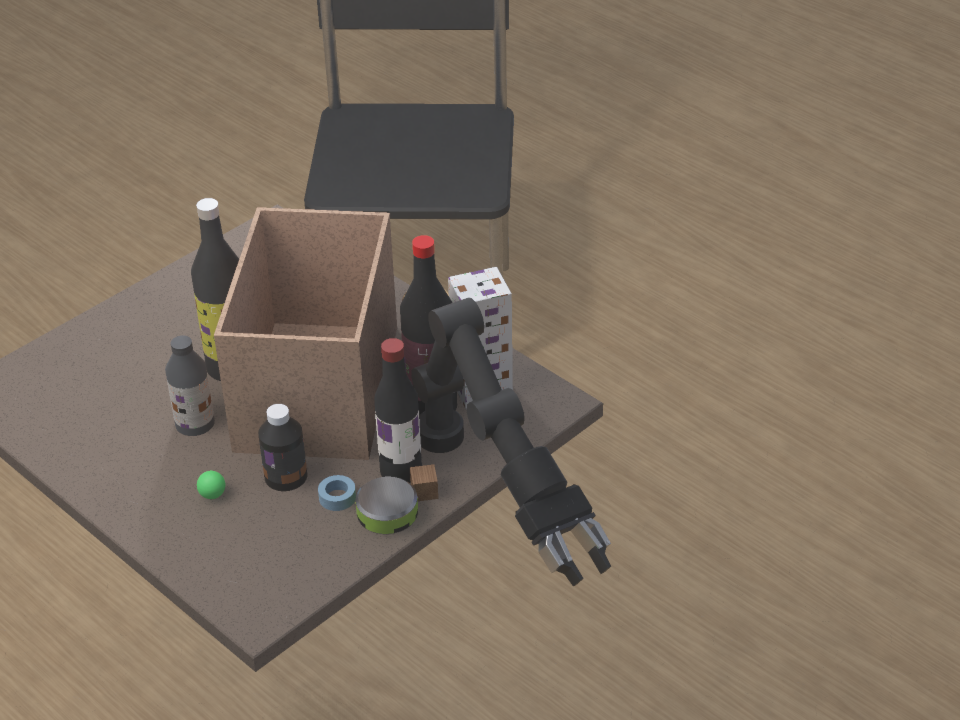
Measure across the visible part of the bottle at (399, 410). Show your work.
Real span ≈ 5.9 cm
Edge pixels: (375, 412), (418, 409)
Span in the image = √((418 - 375)² + (412 - 409)²) = 43 px
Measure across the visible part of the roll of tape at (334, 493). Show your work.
Real span ≈ 5.2 cm
Edge pixels: (318, 493), (355, 493)
Span in the image = 355 - 318 = 37 px
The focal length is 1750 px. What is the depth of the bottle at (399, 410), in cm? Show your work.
Distance from the camera = focal length × real span / span in the image = 1750 × 5.9 / 43 = 240.1 cm
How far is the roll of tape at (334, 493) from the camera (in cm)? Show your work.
Distance from the camera = focal length × real span / span in the image = 1750 × 5.2 / 37 = 245.9 cm
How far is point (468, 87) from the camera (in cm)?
493.4
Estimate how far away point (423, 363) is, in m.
2.497
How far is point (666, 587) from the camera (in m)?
3.489
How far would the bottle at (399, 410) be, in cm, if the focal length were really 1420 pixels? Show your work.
Distance from the camera = focal length × real span / span in the image = 1420 × 5.9 / 43 = 194.8 cm
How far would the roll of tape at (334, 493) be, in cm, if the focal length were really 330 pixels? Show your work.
Distance from the camera = focal length × real span / span in the image = 330 × 5.2 / 37 = 46.4 cm
